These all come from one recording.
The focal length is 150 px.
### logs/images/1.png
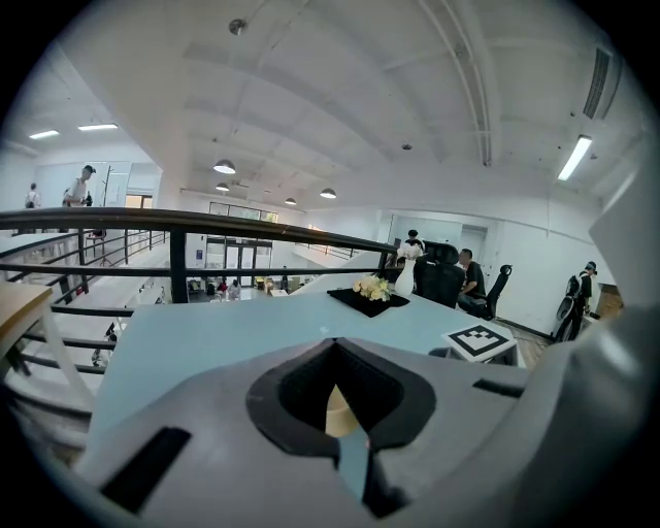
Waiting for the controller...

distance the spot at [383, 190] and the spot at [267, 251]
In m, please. about 6.17 metres
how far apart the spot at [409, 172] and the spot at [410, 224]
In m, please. about 1.84 metres
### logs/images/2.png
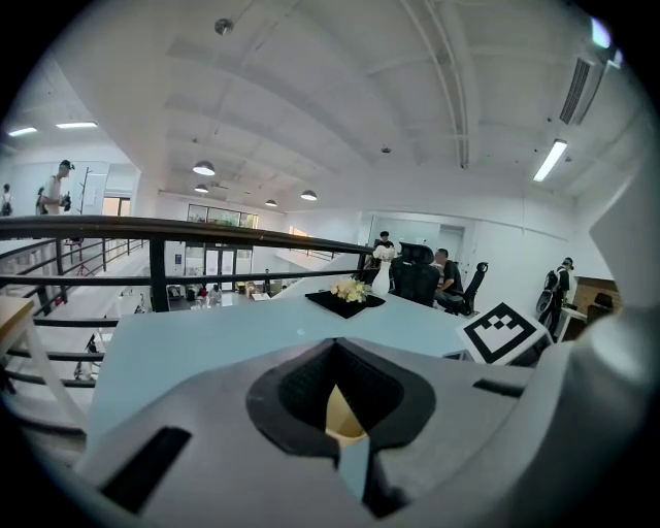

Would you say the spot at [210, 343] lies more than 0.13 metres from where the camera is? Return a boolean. true
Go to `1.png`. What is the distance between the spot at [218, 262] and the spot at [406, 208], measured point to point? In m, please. about 8.11 metres
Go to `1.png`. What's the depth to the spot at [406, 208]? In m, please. about 4.09 metres
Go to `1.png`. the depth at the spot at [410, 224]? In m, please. about 5.11 metres
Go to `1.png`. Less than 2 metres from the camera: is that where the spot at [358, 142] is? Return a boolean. false
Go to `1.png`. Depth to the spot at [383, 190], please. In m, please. about 4.55 metres
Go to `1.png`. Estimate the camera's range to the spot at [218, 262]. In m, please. about 6.50 metres
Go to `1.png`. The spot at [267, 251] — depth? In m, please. about 7.78 metres
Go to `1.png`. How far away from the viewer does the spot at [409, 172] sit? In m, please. about 3.89 metres
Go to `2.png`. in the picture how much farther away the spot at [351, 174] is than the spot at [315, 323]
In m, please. about 4.43 metres
